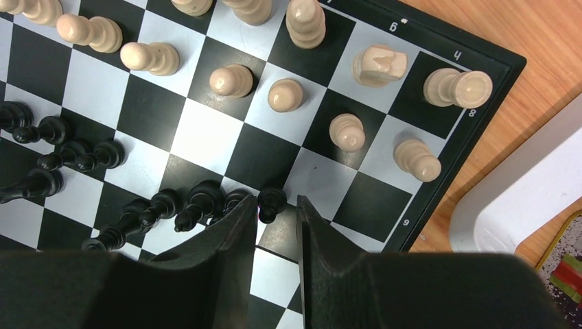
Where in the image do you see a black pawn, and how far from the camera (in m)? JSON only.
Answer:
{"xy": [271, 201], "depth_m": 0.151}

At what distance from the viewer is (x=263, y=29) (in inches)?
5.38

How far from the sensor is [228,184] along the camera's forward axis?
0.160 m

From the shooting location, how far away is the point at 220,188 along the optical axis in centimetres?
16.1

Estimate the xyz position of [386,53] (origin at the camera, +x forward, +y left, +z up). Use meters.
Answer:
(0.101, -0.034, 0.037)

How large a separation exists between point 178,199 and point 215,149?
3.7 cm

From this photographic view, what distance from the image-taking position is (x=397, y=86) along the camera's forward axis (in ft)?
0.454

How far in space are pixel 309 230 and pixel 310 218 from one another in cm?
1.0

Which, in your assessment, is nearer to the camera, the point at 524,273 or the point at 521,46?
the point at 524,273

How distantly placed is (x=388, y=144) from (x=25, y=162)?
7.95 inches

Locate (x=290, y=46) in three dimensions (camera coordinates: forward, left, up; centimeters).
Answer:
(13.8, -0.1, 5.4)

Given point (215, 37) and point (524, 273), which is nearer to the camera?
point (524, 273)

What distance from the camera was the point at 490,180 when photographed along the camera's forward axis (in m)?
0.156

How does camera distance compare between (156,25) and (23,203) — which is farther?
(23,203)

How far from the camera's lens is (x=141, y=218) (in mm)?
145

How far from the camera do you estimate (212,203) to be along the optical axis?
153 millimetres

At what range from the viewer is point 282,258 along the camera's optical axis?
16.9cm

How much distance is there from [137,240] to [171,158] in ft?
0.189
